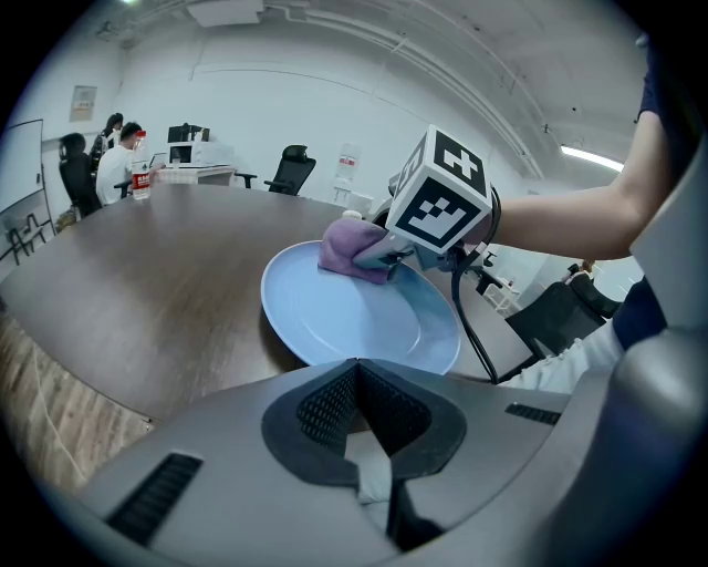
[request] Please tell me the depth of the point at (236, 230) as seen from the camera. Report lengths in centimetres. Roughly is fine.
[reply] It's roughly 29 cm from the lens.
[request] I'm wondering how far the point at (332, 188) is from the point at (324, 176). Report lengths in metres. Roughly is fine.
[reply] ~0.22 m
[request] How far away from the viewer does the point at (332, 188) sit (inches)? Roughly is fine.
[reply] It's roughly 94 in from the lens.
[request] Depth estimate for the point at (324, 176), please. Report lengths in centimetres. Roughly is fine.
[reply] 229 cm or so.
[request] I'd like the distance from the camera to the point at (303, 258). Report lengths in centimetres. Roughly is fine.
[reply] The depth is 24 cm.
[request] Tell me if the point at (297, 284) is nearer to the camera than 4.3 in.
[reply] No
